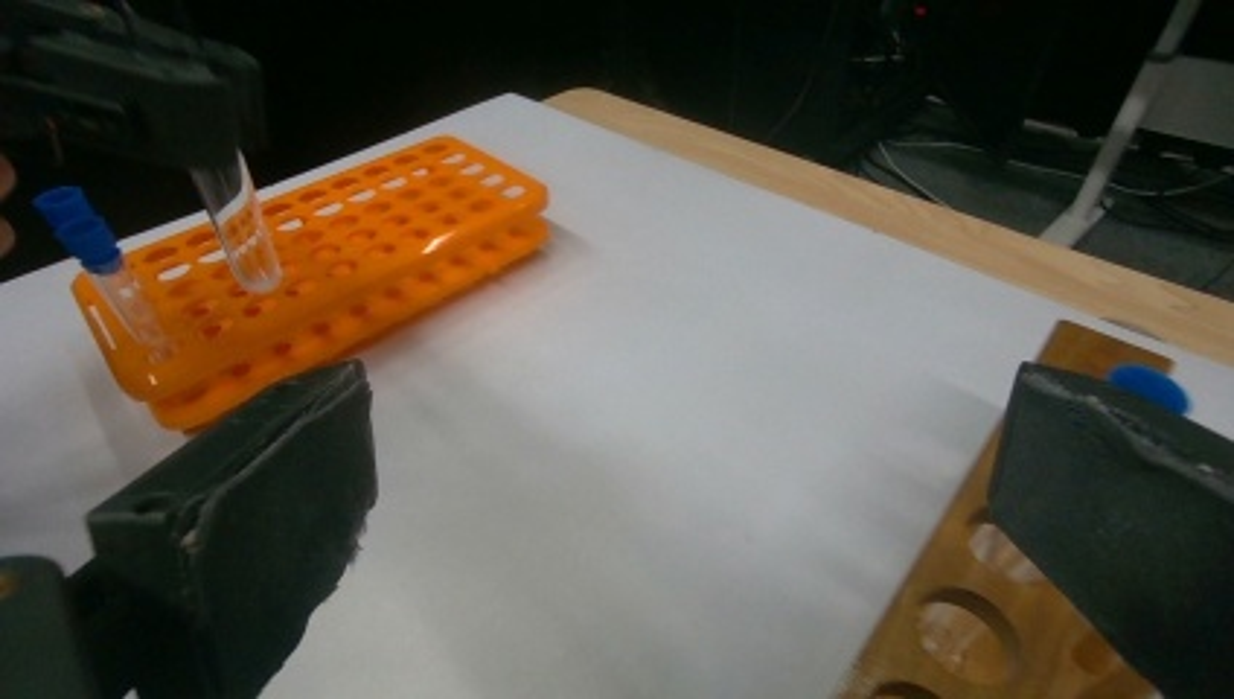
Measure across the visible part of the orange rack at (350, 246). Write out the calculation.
Physical size ≈ 23.9 cm
Edges: (109, 365), (519, 170)
Size in the image = √((519 − 109)² + (365 − 170)²) = 454 px
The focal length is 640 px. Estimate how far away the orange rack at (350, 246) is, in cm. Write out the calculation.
Depth = focal length × physical size ÷ size in the image = 640 × 23.9 ÷ 454 = 33.7 cm
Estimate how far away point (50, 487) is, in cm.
29.6
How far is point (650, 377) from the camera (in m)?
0.334
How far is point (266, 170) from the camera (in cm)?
103.2
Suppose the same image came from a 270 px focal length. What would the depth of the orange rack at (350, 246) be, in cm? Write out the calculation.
Depth = focal length × physical size ÷ size in the image = 270 × 23.9 ÷ 454 = 14.2 cm
